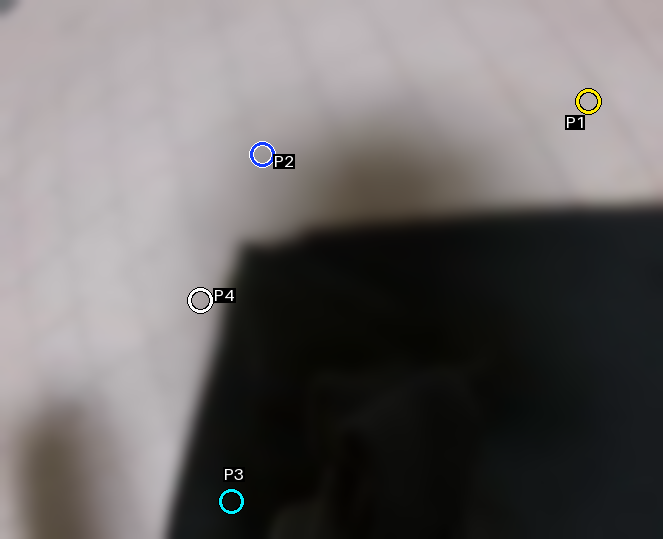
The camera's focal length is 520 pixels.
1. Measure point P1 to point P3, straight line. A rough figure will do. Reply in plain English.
The distance of point P1 from point P3 is about 0.20 m.
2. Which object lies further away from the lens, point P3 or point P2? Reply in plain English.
Given point P3 and point P2, the farther one from the lens is point P2.
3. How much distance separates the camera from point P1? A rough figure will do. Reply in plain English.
The distance between the lens and point P1 is 0.18 m.
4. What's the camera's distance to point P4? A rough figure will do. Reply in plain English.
The distance between the lens and point P4 is 0.20 m.
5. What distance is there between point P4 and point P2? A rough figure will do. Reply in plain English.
A string stretched from point P4 to point P2 would measure 0.06 m.
